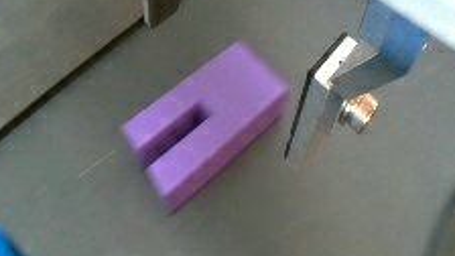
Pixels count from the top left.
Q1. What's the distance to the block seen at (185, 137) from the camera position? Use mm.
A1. ~203 millimeters

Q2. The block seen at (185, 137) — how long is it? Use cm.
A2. ~10.3 centimeters

